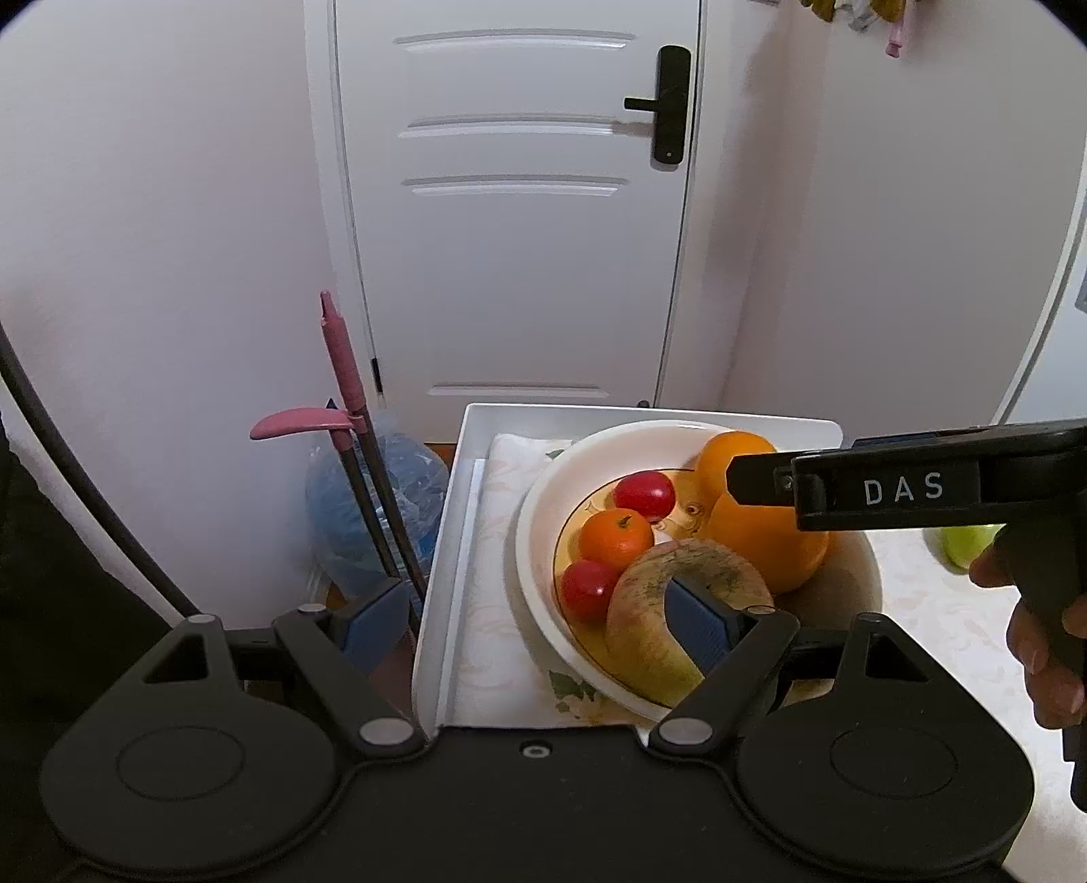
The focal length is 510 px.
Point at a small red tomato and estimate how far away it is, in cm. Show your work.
Pixel: (643, 492)
Endpoints: (619, 480), (673, 506)
Span in pixels = sqrt((673 - 619)^2 + (506 - 480)^2) = 60 px
Actual span: about 3.4 cm
Distance from the camera = focal length * actual span / span in pixels = 510 * 3.4 / 60 = 28.9 cm
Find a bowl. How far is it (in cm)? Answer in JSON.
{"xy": [843, 587], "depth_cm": 21.5}
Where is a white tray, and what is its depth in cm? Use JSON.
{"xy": [534, 421], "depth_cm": 32.7}
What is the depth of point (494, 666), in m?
0.22
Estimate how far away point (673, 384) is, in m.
1.32
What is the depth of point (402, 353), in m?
1.26
